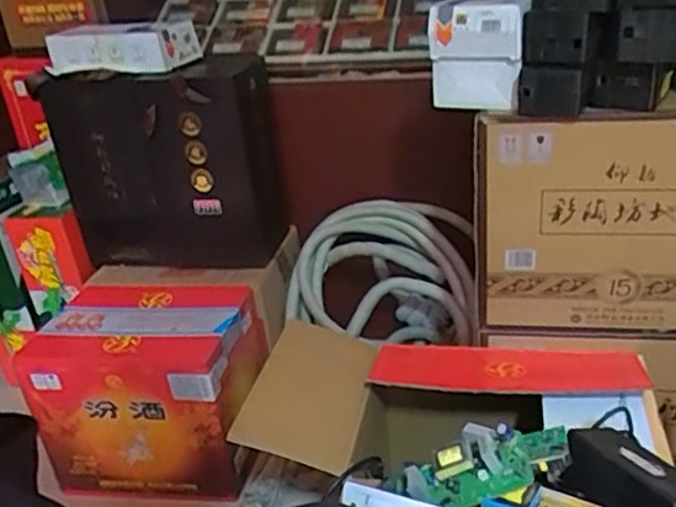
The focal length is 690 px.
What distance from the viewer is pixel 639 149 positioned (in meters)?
0.822

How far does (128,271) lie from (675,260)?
0.959m

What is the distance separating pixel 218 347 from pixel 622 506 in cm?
65.5

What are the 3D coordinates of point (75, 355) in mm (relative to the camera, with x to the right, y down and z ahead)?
(-413, 162, 1123)

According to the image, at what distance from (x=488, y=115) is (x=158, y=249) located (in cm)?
69.5

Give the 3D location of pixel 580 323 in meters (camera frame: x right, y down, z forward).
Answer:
(0.344, 0.099, 0.955)

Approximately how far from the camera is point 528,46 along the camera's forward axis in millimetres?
820

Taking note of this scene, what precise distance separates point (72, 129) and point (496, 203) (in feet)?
2.485

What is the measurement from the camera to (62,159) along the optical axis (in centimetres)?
128.3

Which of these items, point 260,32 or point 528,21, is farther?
point 260,32

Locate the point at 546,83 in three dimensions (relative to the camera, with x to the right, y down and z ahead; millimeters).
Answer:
(246, -201, 811)

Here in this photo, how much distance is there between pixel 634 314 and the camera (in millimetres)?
934

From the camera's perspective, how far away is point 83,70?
118.7 cm

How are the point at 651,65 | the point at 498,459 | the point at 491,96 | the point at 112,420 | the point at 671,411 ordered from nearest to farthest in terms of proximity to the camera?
the point at 498,459
the point at 651,65
the point at 491,96
the point at 671,411
the point at 112,420

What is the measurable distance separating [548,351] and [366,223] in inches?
19.20

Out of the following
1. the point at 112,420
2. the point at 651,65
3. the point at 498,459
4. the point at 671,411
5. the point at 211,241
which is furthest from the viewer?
the point at 211,241

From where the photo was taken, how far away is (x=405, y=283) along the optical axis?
4.333ft

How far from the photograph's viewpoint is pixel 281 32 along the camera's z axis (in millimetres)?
1312

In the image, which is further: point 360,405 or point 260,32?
point 260,32

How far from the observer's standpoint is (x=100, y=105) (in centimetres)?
121.0

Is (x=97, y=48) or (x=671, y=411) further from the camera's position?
(x=97, y=48)

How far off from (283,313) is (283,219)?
0.583 ft

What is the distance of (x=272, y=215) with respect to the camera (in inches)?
50.84
